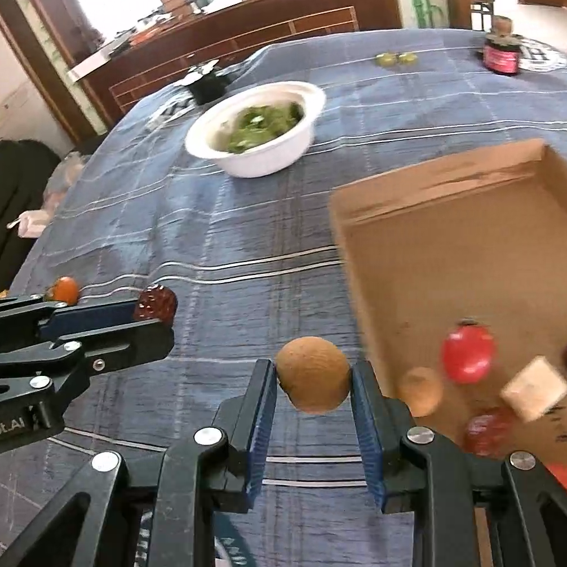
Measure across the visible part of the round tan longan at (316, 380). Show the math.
Physical size ≈ 2.8 cm
Endpoints: (304, 336), (325, 412)
Apparent size = sqrt((325 - 304)^2 + (412 - 336)^2) = 79 px
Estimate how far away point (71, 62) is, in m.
0.965
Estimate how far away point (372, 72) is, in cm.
44.0
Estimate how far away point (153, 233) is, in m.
0.342
